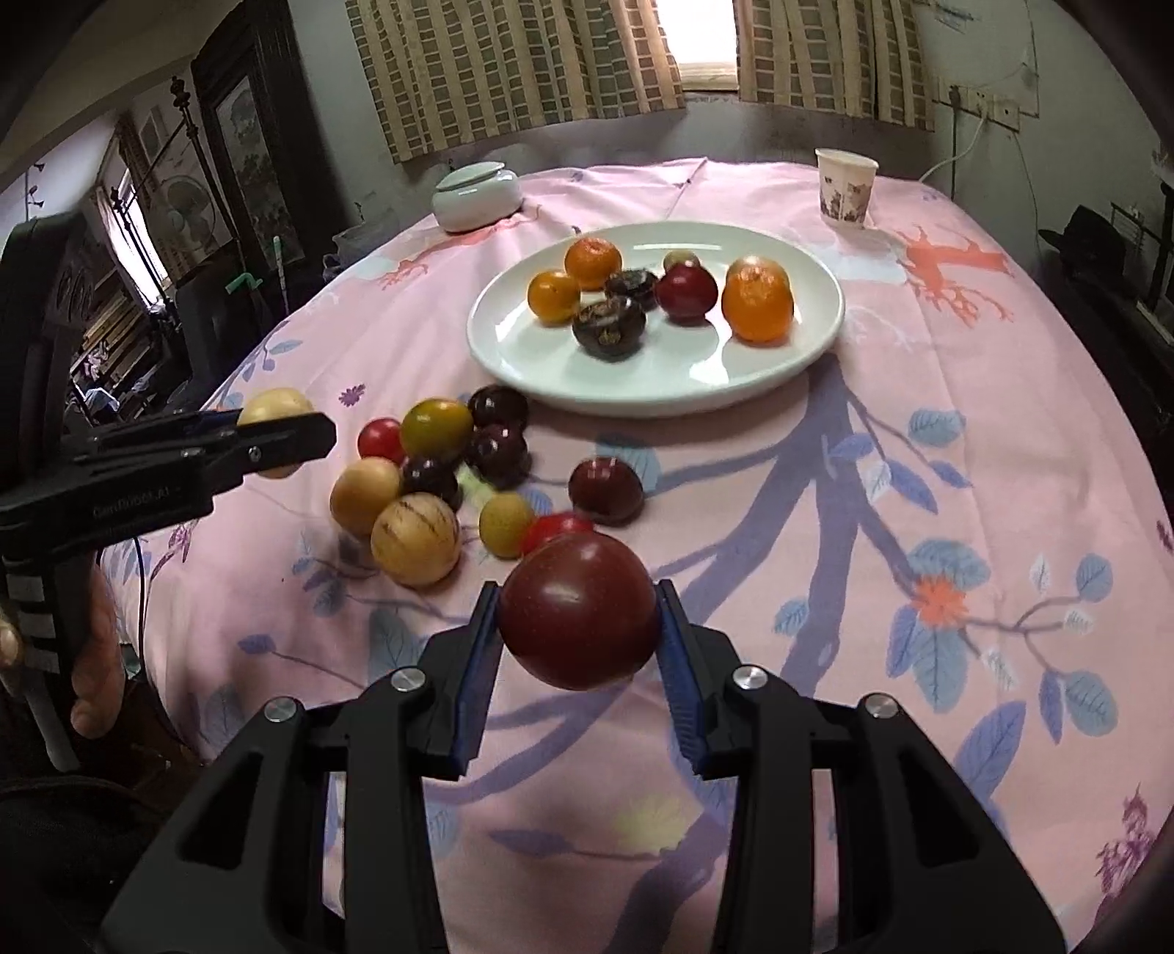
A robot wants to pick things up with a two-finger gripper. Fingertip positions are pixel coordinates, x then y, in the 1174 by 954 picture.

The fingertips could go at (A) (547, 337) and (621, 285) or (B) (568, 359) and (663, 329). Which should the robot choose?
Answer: B

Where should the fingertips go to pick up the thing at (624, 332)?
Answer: [[561, 348], [664, 329]]

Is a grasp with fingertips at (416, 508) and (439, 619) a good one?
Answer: Yes

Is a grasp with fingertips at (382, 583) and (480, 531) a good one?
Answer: Yes

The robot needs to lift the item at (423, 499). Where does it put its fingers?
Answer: [[367, 587], [496, 523]]

